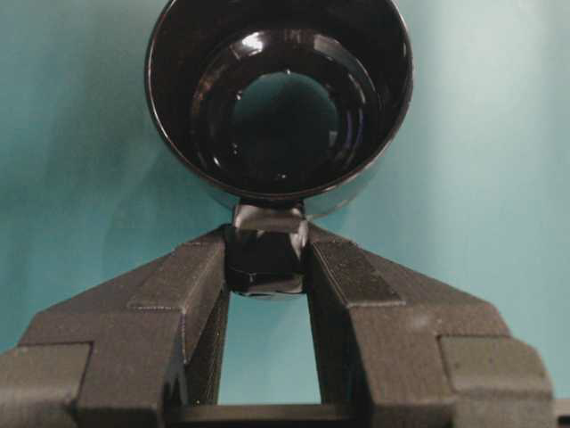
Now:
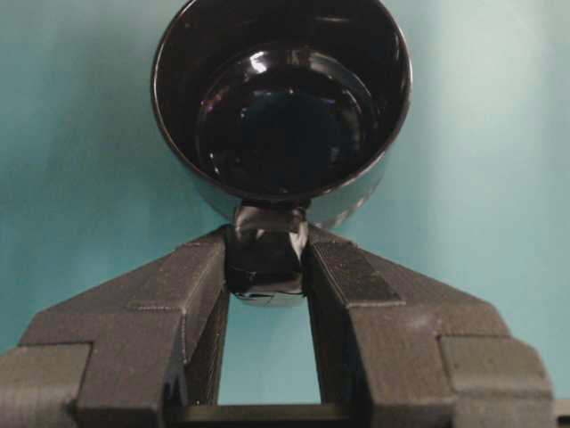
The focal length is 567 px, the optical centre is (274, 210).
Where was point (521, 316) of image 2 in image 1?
[522, 309]
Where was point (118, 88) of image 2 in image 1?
[116, 84]
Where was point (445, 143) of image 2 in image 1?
[446, 136]
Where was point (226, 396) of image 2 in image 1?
[225, 394]
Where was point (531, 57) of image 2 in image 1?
[532, 49]
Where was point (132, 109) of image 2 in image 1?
[131, 104]
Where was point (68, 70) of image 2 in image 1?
[66, 66]
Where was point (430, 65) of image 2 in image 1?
[430, 58]
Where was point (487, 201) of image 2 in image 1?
[488, 194]
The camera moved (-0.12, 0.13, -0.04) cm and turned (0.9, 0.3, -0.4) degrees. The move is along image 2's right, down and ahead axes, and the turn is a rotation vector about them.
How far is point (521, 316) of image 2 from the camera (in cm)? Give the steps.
Same point in image 1: (522, 309)
Lens distortion: small
With the camera's turn undone = (522, 309) rotated by (-0.9, -0.3, 0.4) degrees = (518, 320)
Shift in y = 320 - 316 = 4 px, too small to triangulate
Depth: about 19.5 cm
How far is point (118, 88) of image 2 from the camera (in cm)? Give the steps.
Same point in image 1: (116, 84)
Lens distortion: small
With the camera's turn undone = (116, 84) rotated by (-0.9, -0.3, 0.4) degrees = (114, 92)
Shift in x = 114 - 118 = -4 px, too small to triangulate
Depth: about 21.6 cm
